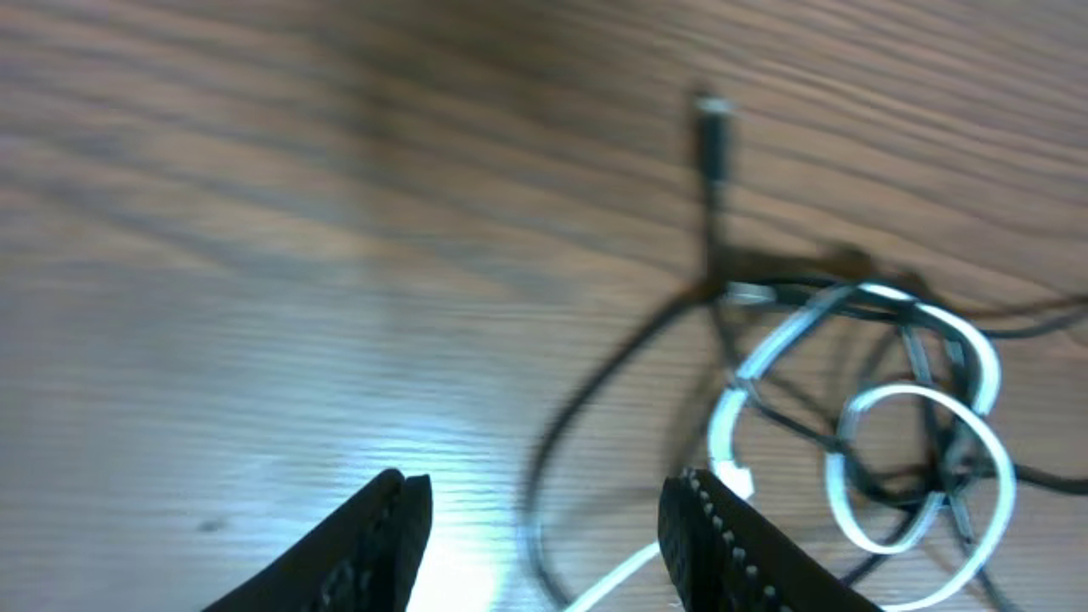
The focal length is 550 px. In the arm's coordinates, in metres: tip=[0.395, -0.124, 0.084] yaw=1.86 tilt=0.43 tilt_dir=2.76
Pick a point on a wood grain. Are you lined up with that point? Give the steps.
Wood grain: at (349, 211)
Going straight down, the gripper lands at: (469, 374)
Error right in the picture ≈ -0.036 m
Error up in the picture ≈ 0.052 m
Picture right, in the arm's axes = (cos(yaw), sin(yaw)) = (cos(1.86), sin(1.86)) = (-0.285, 0.958)
Picture up, in the arm's axes = (-sin(yaw), cos(yaw)) = (-0.958, -0.285)
Move = error right × picture right + error up × picture up = -0.036 × (-0.285, 0.958) + 0.052 × (-0.958, -0.285) = (-0.040, -0.049) m
Target = tip + move = (0.395, -0.124) + (-0.040, -0.049) = (0.355, -0.173) m
Length of the move = √((-0.040)² + (-0.049)²) = 0.063 m
Lined up (within 0.02 m)? 0.063 ≥ 0.02, so no
